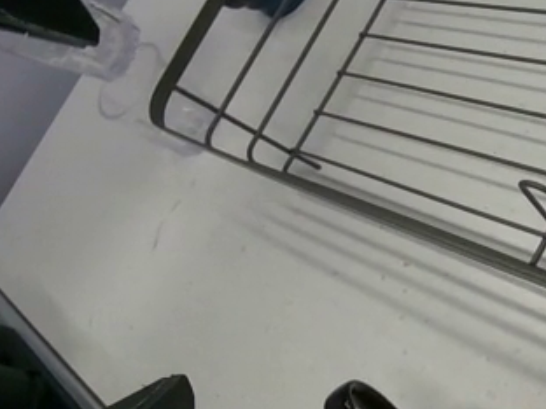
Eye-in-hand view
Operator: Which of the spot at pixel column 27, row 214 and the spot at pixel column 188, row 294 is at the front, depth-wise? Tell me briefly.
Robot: Closer: the spot at pixel column 188, row 294
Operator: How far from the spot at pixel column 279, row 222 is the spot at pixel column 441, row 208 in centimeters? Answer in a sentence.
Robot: That's roughly 12.4cm.
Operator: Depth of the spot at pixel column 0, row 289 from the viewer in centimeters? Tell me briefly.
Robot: 67.5cm or so.
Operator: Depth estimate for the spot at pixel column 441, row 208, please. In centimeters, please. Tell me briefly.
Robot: Close to 38.4cm.
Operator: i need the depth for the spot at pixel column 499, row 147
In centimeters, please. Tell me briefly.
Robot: Depth: 37.4cm.
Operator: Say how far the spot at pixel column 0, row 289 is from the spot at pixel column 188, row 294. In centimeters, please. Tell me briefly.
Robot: Roughly 25.8cm in a straight line.
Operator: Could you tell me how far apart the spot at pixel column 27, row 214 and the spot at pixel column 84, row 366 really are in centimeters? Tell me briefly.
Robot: About 21.8cm, straight-line.
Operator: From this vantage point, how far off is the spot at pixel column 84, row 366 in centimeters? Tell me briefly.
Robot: Approximately 53.9cm.
